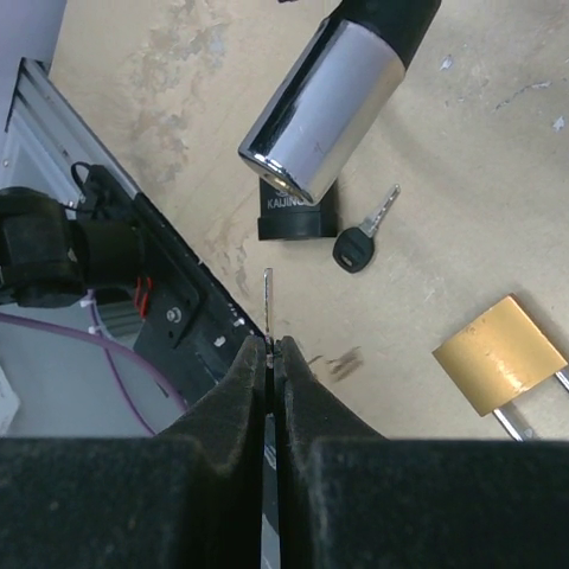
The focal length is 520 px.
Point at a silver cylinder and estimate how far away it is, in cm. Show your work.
Location: (349, 71)
Endpoints: (273, 184), (374, 33)
Span in the image = √((374 - 273)² + (184 - 33)²) = 182 px
True span ≈ 4.1 cm
Depth = focal length × true span / span in the image = 520 × 4.1 / 182 = 11.7 cm
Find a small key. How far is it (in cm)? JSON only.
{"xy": [356, 240], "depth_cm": 33.4}
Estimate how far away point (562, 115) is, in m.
0.254
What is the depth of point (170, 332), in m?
0.468
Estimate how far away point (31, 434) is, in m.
0.700
